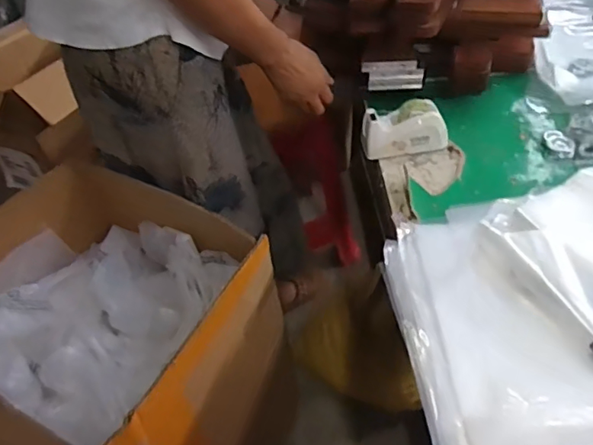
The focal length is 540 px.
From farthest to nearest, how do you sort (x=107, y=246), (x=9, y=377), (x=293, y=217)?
1. (x=293, y=217)
2. (x=107, y=246)
3. (x=9, y=377)

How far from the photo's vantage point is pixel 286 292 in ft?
4.508

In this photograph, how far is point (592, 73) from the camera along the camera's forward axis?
0.862 meters

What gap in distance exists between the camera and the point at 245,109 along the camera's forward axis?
0.966 meters

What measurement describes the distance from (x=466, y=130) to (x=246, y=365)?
45.9 cm

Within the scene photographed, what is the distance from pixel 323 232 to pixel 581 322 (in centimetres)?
98.0

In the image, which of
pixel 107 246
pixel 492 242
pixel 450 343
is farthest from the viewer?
pixel 107 246

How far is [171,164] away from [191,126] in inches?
2.66

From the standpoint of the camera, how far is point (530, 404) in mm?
484

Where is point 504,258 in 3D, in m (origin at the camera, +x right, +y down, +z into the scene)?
(0.224, 0.038, 0.580)

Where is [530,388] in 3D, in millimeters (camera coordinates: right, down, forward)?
(211, 149, 493)

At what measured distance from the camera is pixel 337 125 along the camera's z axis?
4.462 feet

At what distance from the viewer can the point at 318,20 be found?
2.834 ft

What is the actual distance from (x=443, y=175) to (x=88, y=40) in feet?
1.587

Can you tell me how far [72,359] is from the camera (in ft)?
2.226

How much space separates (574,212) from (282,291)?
34.11 inches

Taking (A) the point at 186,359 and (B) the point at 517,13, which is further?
(B) the point at 517,13

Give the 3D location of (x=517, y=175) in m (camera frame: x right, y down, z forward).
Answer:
(0.288, -0.061, 0.697)

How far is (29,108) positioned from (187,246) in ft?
2.814

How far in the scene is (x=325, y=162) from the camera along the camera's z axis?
141.7 cm

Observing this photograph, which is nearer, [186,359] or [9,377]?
[186,359]

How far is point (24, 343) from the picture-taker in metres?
0.699

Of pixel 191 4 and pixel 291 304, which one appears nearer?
pixel 191 4
